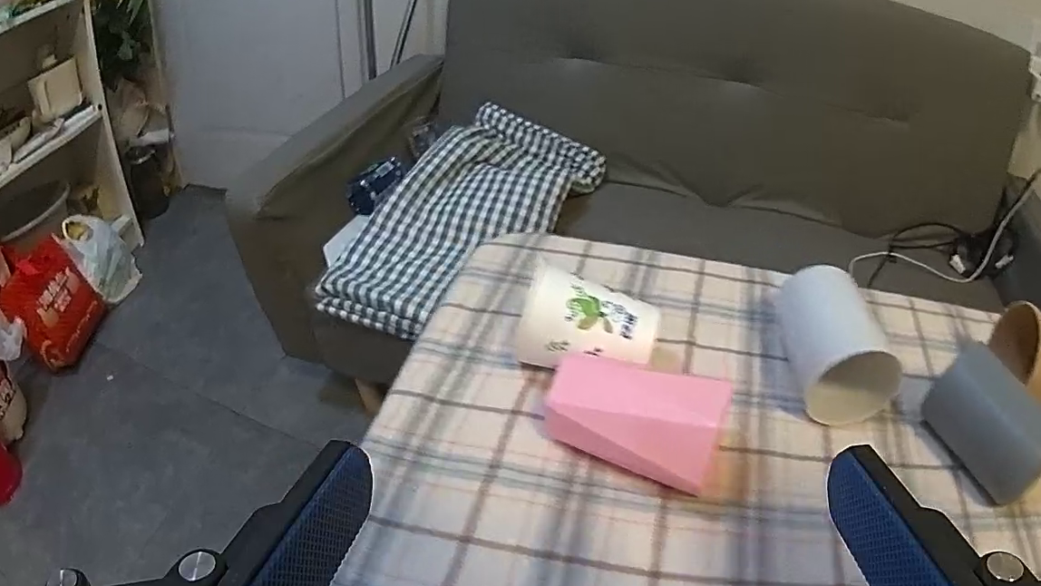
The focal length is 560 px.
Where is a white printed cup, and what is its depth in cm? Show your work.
Pixel: (588, 320)
Edges: (522, 307), (648, 359)
Size in the image = sqrt((648 - 522)^2 + (359 - 307)^2) = 136 px
Real size ≈ 8.3 cm
Distance from the camera = focal length * real size / size in the image = 560 * 8.3 / 136 = 34.2 cm
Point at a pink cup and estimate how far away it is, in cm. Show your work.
Pixel: (642, 422)
Edges: (544, 404), (723, 441)
Size in the image = sqrt((723 - 544)^2 + (441 - 404)^2) = 183 px
Real size ≈ 9.8 cm
Distance from the camera = focal length * real size / size in the image = 560 * 9.8 / 183 = 30.0 cm
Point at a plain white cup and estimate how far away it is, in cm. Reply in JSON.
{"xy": [837, 343], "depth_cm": 32.9}
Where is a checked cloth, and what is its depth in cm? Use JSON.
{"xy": [619, 576], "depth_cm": 26.1}
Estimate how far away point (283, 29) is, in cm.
118.3
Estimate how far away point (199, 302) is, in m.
1.140
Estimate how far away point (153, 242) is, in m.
1.322
